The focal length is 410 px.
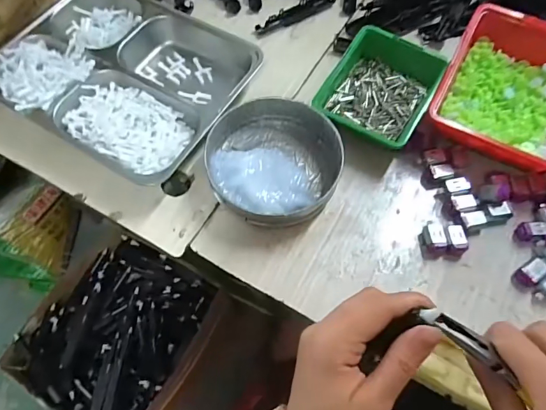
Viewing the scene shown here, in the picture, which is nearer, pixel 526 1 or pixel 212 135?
pixel 212 135

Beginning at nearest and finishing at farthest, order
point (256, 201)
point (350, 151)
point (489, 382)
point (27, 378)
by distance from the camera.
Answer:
point (489, 382) < point (256, 201) < point (350, 151) < point (27, 378)

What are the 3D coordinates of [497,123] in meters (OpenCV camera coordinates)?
(0.247, -0.090, 0.453)

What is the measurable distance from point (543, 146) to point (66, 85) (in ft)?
1.698

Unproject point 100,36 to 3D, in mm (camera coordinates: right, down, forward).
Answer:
(-224, -218, 526)

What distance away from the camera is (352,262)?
16.08 inches

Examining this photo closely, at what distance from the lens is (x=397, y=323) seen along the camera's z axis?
0.246m

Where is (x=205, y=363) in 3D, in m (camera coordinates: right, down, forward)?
(-0.161, 0.375, 0.984)

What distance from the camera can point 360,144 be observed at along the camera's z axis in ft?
1.549

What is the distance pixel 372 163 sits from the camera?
464 millimetres

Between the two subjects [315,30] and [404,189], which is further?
[315,30]

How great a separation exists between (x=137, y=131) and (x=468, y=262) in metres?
0.367

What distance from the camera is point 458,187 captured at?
1.421ft

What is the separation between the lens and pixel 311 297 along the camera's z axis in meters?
0.392

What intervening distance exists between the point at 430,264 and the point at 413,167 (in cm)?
11.3

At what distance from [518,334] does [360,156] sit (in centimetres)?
25.5

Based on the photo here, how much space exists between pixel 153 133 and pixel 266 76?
0.171 m

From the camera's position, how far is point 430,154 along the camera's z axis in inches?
17.74

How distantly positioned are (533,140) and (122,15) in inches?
20.42

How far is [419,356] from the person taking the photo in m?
0.234

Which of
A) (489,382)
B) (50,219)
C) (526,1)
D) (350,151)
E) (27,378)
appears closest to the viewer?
(489,382)

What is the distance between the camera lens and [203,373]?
98.9 centimetres

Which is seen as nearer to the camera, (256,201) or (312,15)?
(256,201)
